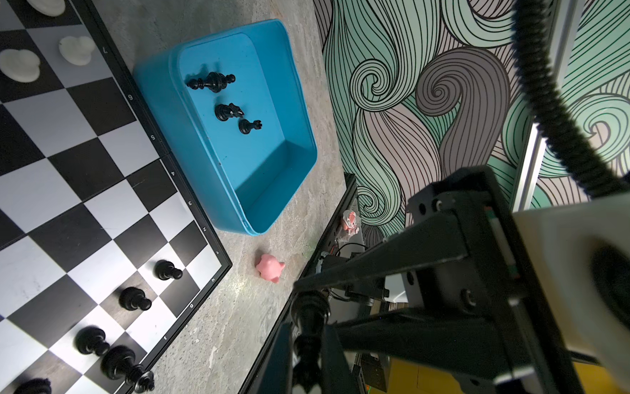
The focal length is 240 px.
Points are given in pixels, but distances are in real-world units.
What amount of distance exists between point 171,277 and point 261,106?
0.241 m

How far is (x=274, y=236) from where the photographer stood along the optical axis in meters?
0.388

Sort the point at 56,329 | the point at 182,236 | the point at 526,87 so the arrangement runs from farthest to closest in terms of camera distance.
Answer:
1. the point at 182,236
2. the point at 56,329
3. the point at 526,87

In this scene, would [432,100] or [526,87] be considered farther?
[432,100]

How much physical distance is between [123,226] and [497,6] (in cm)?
65.5

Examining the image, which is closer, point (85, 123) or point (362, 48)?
point (85, 123)

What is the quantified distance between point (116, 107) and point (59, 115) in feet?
0.116

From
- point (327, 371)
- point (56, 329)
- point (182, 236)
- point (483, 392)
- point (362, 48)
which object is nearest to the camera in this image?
point (327, 371)

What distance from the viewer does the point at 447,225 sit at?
4.26 inches

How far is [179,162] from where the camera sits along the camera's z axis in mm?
229

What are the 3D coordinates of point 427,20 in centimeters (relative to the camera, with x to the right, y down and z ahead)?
(22.5, -33.4, 49.9)

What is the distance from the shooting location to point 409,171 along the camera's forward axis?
0.679 m

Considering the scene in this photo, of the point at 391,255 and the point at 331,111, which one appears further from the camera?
the point at 331,111

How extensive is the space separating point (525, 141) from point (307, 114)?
500 millimetres

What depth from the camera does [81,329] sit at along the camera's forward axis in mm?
160

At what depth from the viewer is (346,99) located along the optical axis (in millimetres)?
637

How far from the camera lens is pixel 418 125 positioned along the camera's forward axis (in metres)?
0.608

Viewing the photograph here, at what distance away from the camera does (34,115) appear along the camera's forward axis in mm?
138

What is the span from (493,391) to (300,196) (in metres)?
0.375

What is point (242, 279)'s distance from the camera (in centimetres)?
32.6

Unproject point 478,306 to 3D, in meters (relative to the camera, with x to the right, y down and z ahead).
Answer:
(0.068, 0.043, 0.105)

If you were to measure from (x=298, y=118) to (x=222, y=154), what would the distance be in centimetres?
13.4

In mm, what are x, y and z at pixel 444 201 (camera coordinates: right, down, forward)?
(61, 2, 117)
